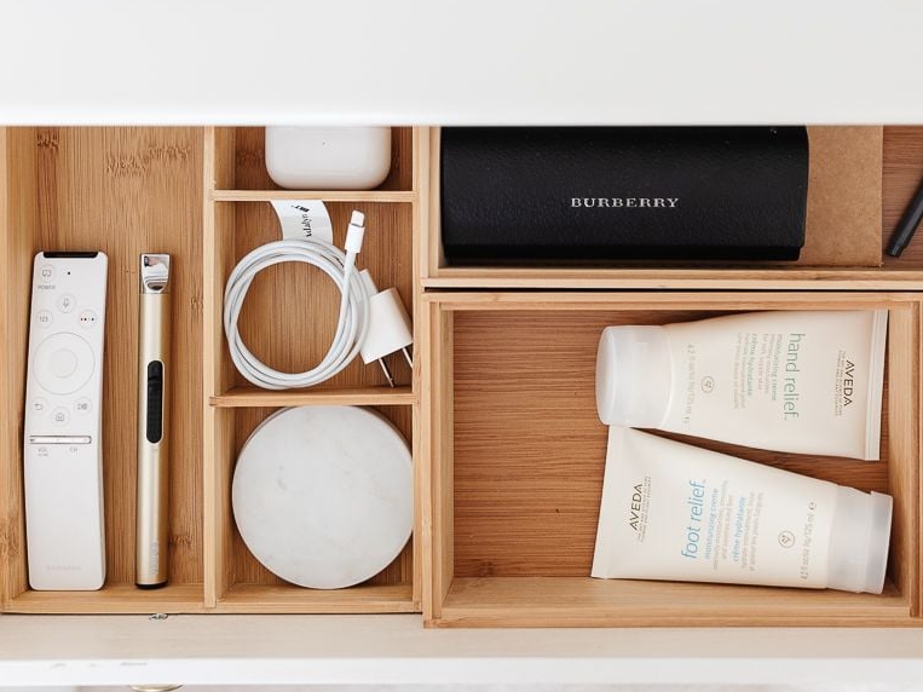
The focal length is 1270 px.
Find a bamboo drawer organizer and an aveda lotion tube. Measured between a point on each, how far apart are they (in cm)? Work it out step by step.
Bamboo drawer organizer: at (543, 370), depth ≈ 68.2 cm
Aveda lotion tube: at (732, 520), depth ≈ 65.2 cm
Offset in the image plane ≈ 12.3 cm
Depth offset = 68.2 − 65.2 = 3.0 cm
Total distance = √(offset in the image plane² + depth offset²) = √(12.3² + 3.0²) = 12.7 cm
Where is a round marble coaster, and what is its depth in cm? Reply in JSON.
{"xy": [324, 494], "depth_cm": 65.7}
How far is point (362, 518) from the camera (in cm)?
65.8
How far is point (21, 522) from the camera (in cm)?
64.9
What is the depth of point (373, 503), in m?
0.66
